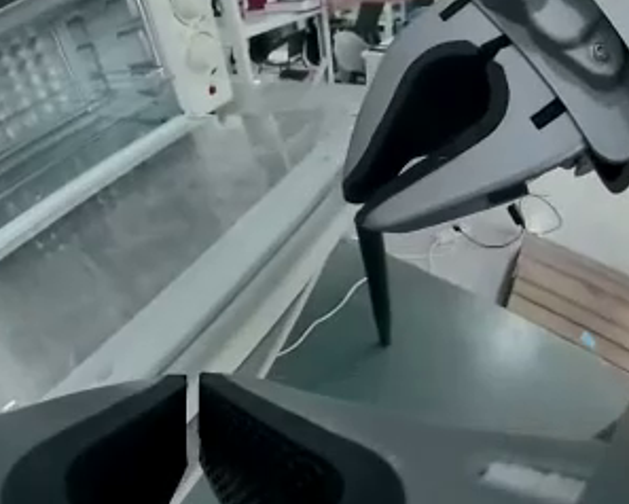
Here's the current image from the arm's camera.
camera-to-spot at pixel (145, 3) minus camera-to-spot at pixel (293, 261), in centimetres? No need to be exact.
5cm

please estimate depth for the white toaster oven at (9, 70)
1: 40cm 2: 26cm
2

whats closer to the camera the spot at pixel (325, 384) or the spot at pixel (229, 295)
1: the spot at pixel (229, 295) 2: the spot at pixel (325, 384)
1

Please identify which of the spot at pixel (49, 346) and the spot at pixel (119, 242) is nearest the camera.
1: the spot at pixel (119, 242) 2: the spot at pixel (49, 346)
2

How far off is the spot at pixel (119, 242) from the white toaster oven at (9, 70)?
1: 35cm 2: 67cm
1

